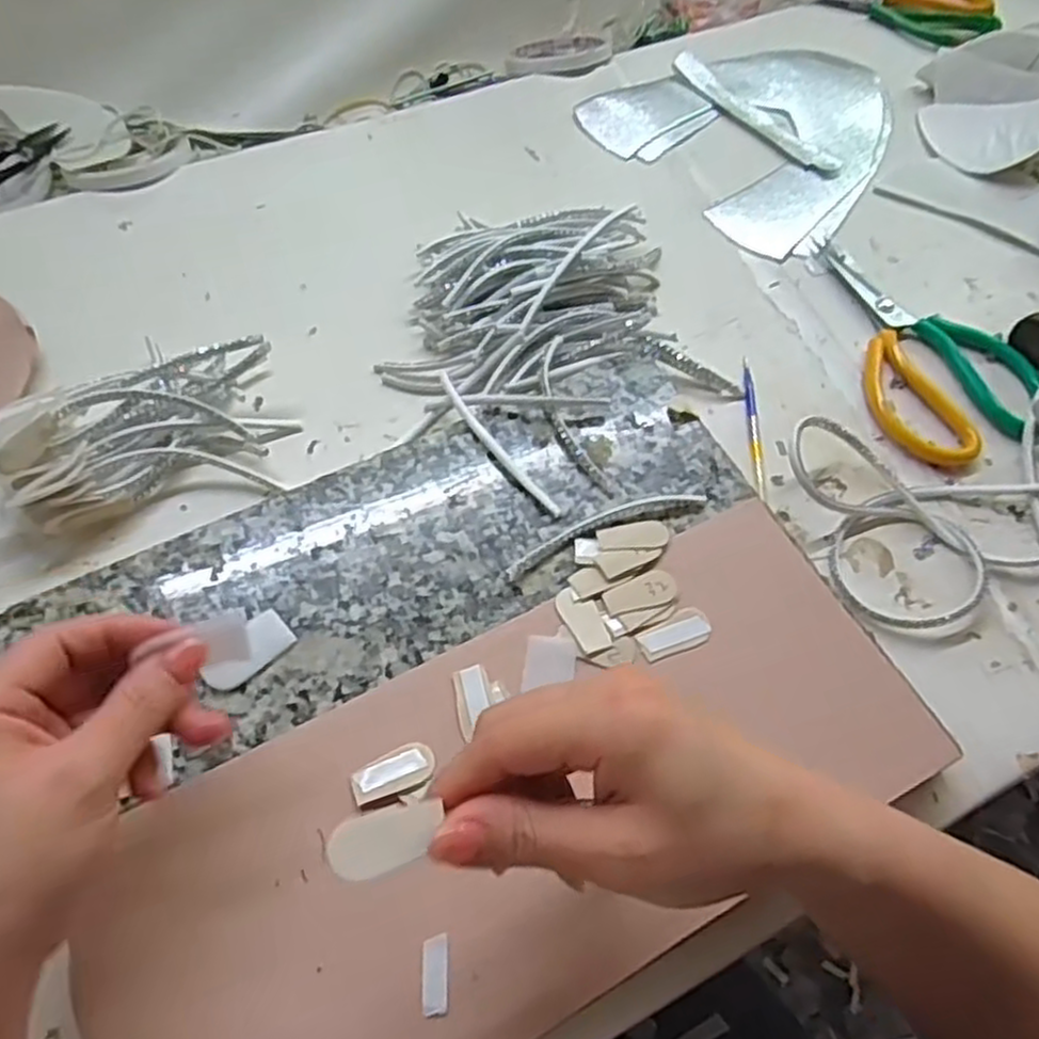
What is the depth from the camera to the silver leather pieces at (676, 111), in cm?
63.1
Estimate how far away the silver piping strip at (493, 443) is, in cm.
44.1
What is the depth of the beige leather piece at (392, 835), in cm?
24.8
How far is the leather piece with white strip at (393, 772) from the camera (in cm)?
35.1
